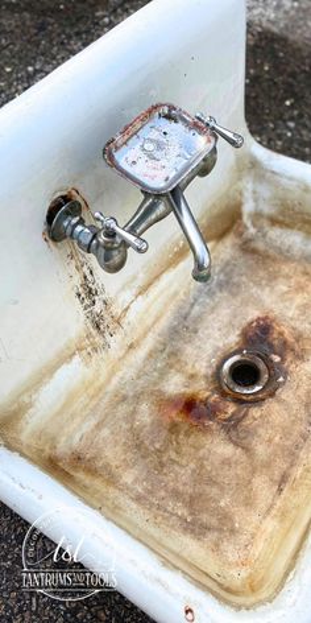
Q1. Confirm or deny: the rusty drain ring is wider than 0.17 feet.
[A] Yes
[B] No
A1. [A] Yes

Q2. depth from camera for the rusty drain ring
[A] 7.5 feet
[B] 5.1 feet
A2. [B] 5.1 feet

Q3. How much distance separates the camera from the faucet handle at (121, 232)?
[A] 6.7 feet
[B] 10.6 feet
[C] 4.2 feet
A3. [C] 4.2 feet

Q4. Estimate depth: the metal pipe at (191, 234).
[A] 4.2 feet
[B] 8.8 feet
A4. [A] 4.2 feet

